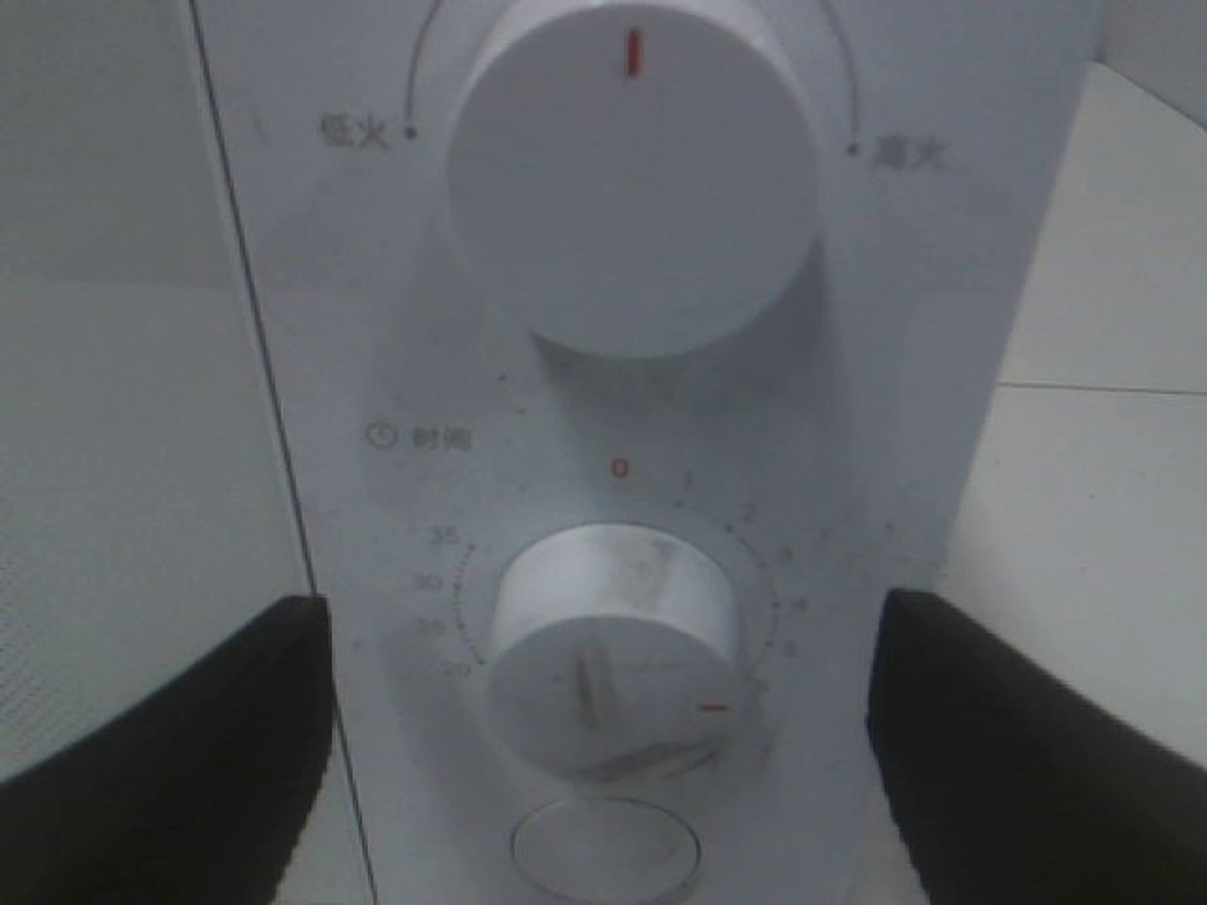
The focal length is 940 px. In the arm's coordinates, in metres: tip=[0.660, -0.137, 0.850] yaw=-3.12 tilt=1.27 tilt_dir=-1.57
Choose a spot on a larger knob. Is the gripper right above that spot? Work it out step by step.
Larger knob: at (636, 180)
Spot straight below the gripper: (601, 690)
Offset right in the image: about -0.002 m
Offset up in the image: about 0.009 m
Image right, in the arm's axes = (cos(yaw), sin(yaw)) = (cos(-3.12), sin(-3.12)) = (-1.000, -0.022)
Image up, in the arm's axes = (-sin(yaw), cos(yaw)) = (0.022, -1.000)
Move = offset right * image right + offset up * image up = -0.002 * (-1.000, -0.022) + 0.009 * (0.022, -1.000) = (0.002, -0.009) m
Goal = tip + move = (0.660, -0.137) + (0.002, -0.009) = (0.662, -0.146) m
Length of the move = sqrt(0.002^2 + (-0.009)^2) = 0.009 m
Lined up (within 0.02 m)? 0.009 < 0.02, so yes
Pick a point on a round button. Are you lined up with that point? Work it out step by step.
Round button: at (604, 847)
Spot straight below the gripper: (601, 690)
Offset right in the image: about 0.005 m
Offset up in the image: about 0.015 m, ignoring height (the point only appears below the landing spot because of the viewpoint)
Image right, in the arm's axes = (cos(yaw), sin(yaw)) = (cos(-3.12), sin(-3.12)) = (-1.000, -0.022)
Image up, in the arm's axes = (-sin(yaw), cos(yaw)) = (0.022, -1.000)
Move = offset right * image right + offset up * image up = 0.005 * (-1.000, -0.022) + 0.015 * (0.022, -1.000) = (-0.005, -0.015) m
Goal = tip + move = (0.660, -0.137) + (-0.005, -0.015) = (0.655, -0.152) m
Length of the move = sqrt((-0.005)^2 + (-0.015)^2) = 0.016 m
Lined up (within 0.02 m)? 0.016 < 0.02, so yes
